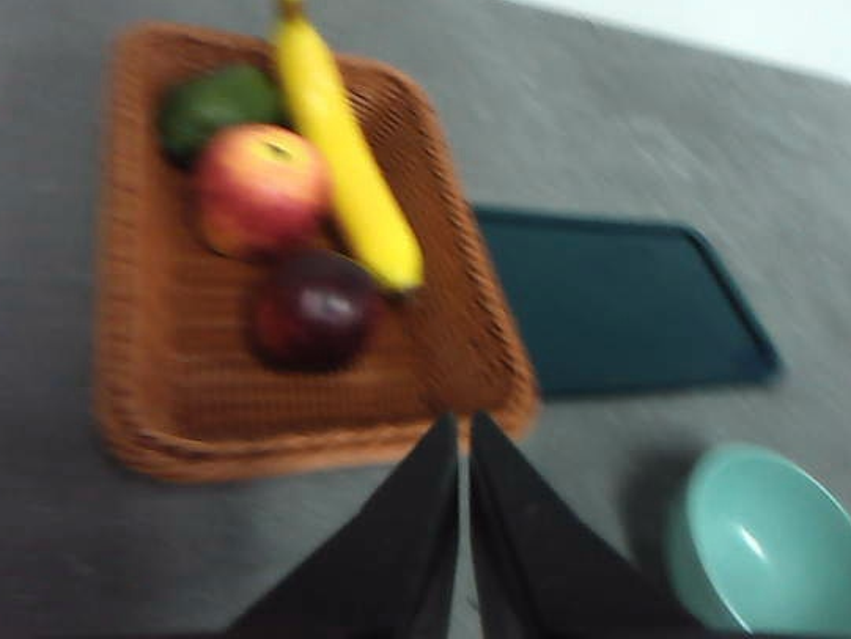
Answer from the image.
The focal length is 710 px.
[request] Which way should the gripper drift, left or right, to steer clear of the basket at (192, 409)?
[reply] right
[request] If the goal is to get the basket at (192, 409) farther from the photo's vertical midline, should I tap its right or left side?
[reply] right
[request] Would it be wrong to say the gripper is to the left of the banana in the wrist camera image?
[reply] yes
